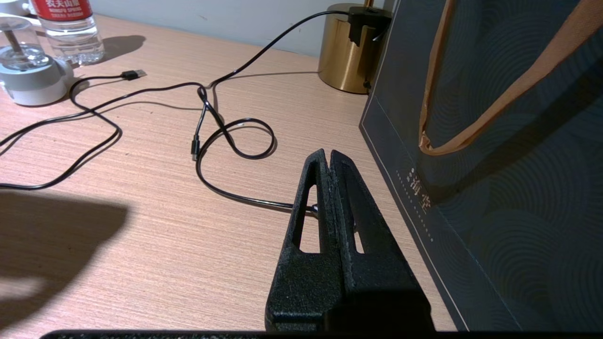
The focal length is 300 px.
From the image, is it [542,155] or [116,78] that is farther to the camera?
[116,78]

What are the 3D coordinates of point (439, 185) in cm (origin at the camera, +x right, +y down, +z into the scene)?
(12.2, 1.3, 26.5)

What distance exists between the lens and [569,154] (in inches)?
6.13

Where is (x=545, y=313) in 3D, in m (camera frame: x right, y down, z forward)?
(0.141, 0.083, 0.173)

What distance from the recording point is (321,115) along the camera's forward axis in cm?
44.8

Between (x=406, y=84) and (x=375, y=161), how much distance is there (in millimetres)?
111

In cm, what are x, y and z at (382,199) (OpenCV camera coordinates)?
(9.3, 3.3, 34.7)

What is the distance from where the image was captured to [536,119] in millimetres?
172

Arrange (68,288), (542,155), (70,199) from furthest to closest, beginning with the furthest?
(70,199) → (68,288) → (542,155)

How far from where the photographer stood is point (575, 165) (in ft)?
0.503

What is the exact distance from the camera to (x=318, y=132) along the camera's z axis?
1.362 feet

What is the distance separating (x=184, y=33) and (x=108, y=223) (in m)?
0.455

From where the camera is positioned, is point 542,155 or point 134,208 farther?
point 134,208

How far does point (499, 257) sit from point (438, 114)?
12.3 cm

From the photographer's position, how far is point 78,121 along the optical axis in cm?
36.5

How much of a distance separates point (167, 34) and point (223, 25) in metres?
0.108

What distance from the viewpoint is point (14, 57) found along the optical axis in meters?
0.346

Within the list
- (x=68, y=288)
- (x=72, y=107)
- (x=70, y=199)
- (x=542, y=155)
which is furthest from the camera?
(x=72, y=107)

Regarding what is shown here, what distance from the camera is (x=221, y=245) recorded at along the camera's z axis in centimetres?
27.0

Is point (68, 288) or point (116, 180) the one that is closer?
point (68, 288)

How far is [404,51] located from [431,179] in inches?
5.29

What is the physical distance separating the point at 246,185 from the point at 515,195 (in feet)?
0.785

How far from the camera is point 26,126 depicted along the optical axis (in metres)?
0.348
